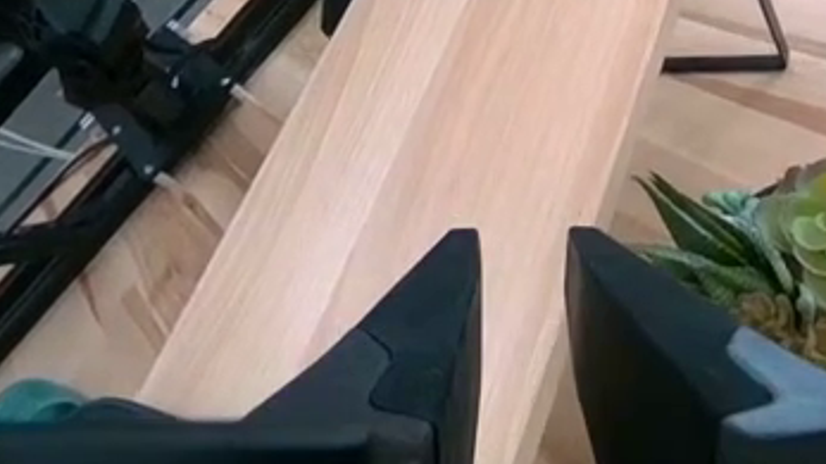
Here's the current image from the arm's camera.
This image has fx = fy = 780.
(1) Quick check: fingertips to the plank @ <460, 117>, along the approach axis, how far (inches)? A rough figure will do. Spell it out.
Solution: Nine inches
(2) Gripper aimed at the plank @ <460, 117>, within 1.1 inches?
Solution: No
